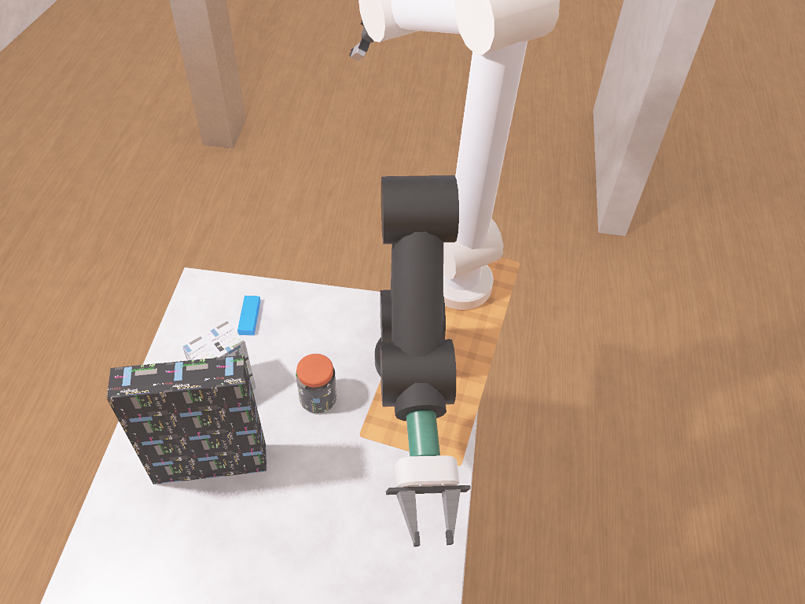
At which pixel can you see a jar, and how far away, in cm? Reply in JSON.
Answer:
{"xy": [316, 383], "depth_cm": 134.5}

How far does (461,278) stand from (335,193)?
1664mm

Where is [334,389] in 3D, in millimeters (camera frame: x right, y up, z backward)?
(-129, -167, -1401)

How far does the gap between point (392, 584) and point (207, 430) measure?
40.1cm

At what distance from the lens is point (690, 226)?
3053 mm

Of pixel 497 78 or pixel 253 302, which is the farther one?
pixel 253 302

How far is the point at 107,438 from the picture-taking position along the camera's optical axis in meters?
2.373

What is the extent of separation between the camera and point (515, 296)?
2.791 m

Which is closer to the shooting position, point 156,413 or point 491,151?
point 156,413

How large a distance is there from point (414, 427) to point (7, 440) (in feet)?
5.858

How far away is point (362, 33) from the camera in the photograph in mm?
1537

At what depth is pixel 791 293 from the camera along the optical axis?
9.323 ft

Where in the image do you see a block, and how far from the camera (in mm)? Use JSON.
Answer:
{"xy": [248, 315], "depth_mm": 1546}

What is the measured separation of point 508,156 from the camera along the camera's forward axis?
3.295 meters

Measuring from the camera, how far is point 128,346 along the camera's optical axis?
8.523ft

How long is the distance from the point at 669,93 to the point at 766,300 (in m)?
0.918

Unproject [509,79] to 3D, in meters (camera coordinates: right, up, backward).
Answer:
(0.168, 0.351, -1.165)

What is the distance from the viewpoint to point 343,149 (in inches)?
129.75

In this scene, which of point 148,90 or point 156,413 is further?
point 148,90
